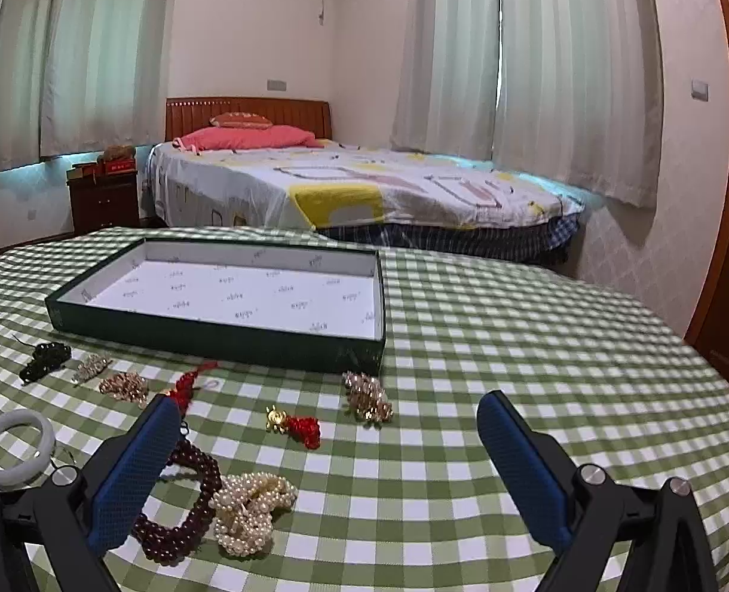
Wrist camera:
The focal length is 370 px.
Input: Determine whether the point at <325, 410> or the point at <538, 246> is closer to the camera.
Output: the point at <325, 410>
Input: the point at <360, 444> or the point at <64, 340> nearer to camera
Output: the point at <360, 444>
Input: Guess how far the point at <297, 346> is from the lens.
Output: 10.6 inches
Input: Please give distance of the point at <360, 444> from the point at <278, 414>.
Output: 2.2 inches
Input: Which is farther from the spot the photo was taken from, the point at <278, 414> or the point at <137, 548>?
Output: the point at <278, 414>
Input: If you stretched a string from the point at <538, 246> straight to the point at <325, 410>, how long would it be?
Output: 52.7 inches
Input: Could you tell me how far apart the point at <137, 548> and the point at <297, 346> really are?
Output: 7.2 inches
